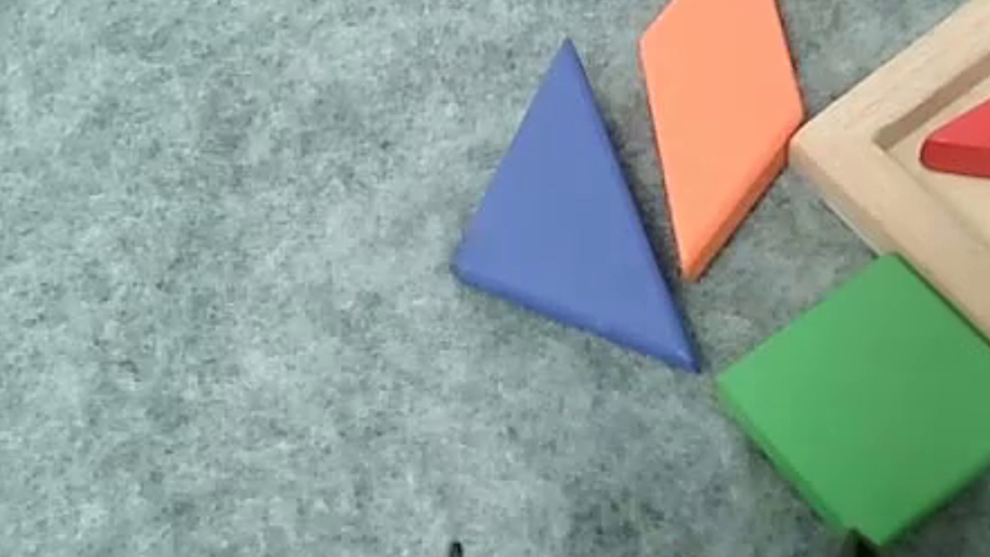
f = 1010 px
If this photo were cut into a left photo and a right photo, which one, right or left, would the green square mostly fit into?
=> Right.
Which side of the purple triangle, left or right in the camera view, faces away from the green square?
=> Left.
